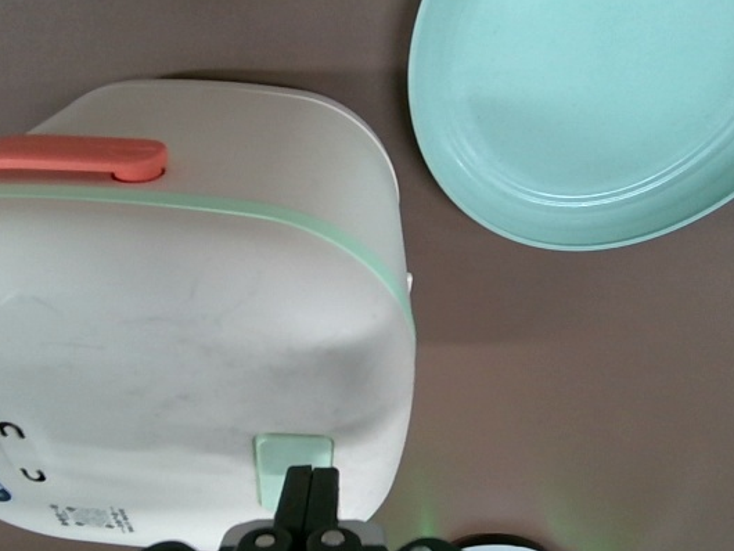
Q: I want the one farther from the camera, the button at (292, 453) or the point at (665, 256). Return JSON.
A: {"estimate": "point at (665, 256)"}
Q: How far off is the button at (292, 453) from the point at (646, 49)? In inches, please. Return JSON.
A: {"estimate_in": 10.0}
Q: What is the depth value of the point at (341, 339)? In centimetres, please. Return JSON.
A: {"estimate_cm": 15.3}
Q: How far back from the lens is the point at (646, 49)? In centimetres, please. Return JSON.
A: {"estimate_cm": 27.0}
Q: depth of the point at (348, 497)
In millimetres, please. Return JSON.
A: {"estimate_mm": 192}
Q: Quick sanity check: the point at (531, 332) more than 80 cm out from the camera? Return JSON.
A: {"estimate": false}
